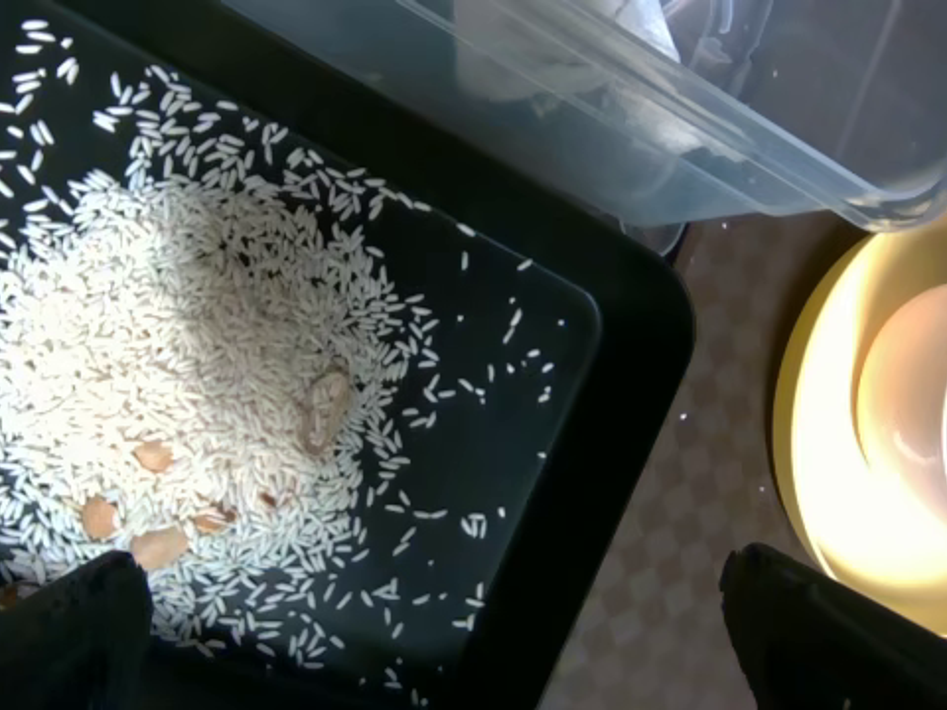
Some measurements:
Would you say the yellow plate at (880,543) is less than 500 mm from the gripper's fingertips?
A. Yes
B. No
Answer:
A
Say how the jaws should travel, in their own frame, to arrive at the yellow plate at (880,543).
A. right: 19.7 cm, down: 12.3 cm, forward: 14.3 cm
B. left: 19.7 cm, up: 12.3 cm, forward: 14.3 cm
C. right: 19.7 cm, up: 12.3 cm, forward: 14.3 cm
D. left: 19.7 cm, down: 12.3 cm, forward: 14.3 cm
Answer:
A
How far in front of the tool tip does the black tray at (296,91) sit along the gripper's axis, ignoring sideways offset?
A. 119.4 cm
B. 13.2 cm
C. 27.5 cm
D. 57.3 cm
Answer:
B
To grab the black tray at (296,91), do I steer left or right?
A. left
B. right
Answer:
A
